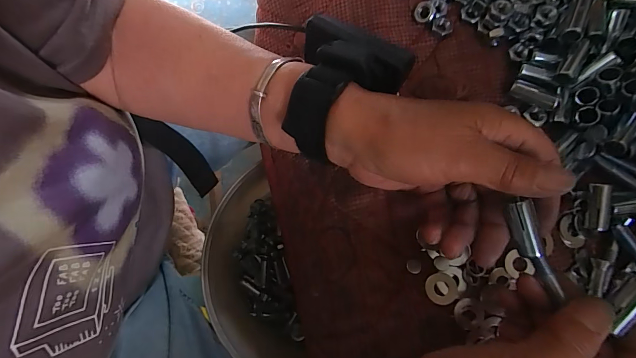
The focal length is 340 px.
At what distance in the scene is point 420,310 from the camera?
9.34 inches

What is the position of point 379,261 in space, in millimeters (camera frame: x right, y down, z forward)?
(46, 60, 248)

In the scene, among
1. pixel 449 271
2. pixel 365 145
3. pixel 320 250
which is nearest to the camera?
pixel 365 145

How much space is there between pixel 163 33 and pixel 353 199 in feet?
0.576

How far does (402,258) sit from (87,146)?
0.732 ft

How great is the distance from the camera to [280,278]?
19.20 inches

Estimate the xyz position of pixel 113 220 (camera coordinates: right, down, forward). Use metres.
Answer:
(-0.137, 0.028, 0.226)

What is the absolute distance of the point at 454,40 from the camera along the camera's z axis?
27.4 centimetres

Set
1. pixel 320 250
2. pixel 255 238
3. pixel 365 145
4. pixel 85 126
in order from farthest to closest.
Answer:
pixel 255 238
pixel 320 250
pixel 85 126
pixel 365 145

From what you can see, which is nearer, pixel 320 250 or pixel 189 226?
pixel 320 250

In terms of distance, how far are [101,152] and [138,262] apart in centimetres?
14.5

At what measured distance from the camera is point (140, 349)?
0.318 metres

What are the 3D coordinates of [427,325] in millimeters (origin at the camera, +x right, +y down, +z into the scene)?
(76, 101, 233)

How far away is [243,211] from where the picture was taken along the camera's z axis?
1.604ft

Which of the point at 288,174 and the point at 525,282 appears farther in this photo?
the point at 288,174

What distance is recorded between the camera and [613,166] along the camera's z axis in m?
0.244

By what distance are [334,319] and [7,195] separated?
211 mm

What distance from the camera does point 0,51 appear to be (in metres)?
0.170

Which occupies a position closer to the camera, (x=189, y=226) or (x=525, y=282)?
(x=525, y=282)

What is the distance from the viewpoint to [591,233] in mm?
250

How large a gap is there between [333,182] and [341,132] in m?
0.090

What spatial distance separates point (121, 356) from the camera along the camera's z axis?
0.311 meters

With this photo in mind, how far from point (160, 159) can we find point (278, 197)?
5.02 inches
